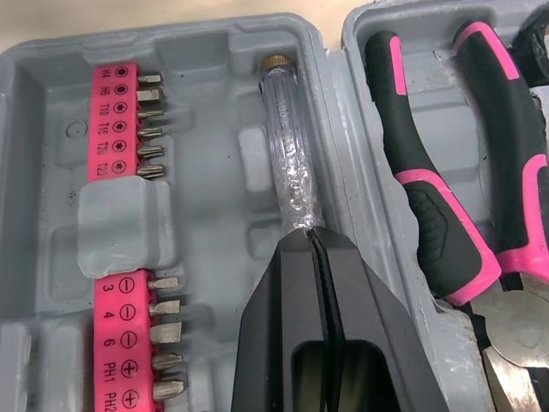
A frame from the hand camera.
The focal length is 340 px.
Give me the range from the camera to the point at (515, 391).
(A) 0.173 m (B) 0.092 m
(B) 0.092 m
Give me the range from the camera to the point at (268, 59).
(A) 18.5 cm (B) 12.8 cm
(B) 12.8 cm
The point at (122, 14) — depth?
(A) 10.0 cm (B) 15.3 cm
(B) 15.3 cm
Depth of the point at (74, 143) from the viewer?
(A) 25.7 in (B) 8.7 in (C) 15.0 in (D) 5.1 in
(D) 5.1 in
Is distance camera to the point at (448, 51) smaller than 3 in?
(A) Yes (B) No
(B) No
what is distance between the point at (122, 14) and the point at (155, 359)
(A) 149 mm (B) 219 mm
(A) 149 mm
